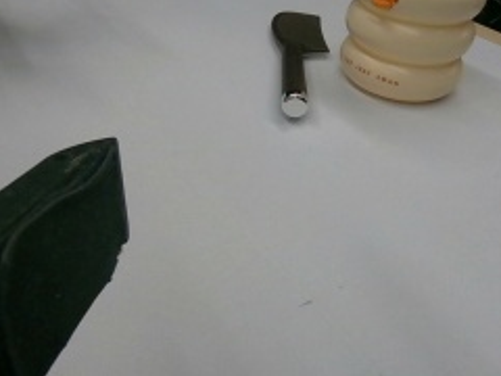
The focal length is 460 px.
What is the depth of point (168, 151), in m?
0.278
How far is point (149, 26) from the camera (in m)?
0.438
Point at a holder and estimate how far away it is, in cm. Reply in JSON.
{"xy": [412, 24], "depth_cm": 31.9}
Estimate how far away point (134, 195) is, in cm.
24.2
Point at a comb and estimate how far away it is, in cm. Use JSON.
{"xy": [295, 59], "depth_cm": 37.4}
